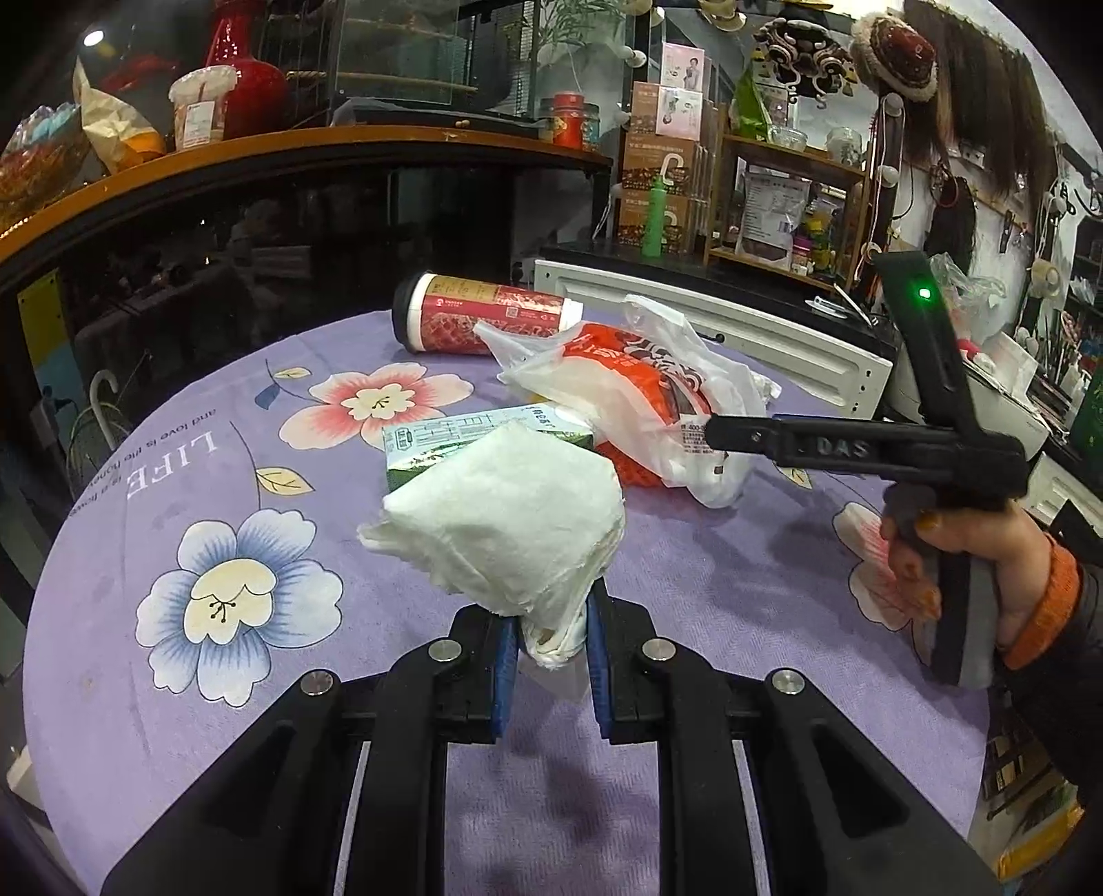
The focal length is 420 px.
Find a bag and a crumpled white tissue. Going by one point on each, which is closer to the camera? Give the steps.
Bag: at (655, 407), depth: about 23.0 cm
Crumpled white tissue: at (511, 517), depth: about 8.0 cm
Compare the depths: 8.0 < 23.0
Closer: crumpled white tissue
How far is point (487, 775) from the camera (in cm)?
12.5
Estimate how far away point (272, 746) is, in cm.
4.6
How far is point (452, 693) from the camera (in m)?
0.068
